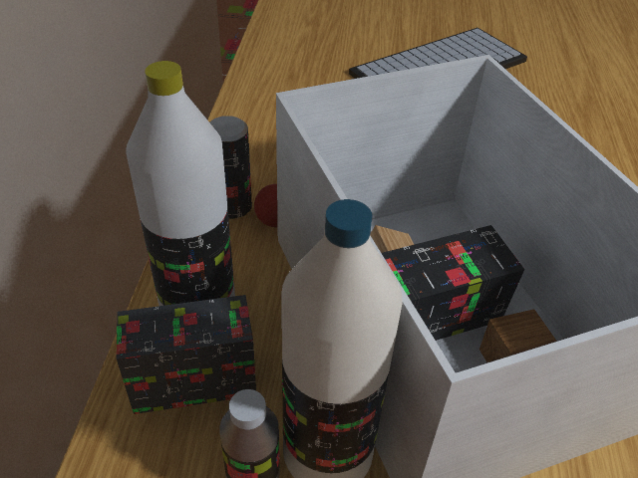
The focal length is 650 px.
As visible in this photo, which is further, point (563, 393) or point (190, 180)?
point (190, 180)

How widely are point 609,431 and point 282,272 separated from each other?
39.2 cm

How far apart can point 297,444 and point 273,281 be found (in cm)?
26.2

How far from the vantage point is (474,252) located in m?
0.701

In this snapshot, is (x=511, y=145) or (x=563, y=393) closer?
(x=563, y=393)

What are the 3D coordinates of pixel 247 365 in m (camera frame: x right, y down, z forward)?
(-0.070, 0.125, 0.636)

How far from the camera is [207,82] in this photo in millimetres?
2264

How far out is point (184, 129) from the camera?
560mm

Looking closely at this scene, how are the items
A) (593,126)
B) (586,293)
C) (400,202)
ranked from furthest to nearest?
1. (593,126)
2. (400,202)
3. (586,293)

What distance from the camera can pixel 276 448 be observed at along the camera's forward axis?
56.5 centimetres

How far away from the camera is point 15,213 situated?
3.565ft

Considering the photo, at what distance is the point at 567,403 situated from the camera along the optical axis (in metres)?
0.539

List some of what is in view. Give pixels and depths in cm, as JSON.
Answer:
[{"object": "bottle", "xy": [180, 192], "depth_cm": 58.1}, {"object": "can", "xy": [235, 163], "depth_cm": 80.2}, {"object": "box", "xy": [185, 353], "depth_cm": 60.2}]

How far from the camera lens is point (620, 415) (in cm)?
60.6

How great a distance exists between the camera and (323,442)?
0.541m

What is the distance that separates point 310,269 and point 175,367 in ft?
0.783

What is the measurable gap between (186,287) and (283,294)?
228mm

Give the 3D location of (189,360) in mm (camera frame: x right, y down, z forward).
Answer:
(-123, 116, 612)
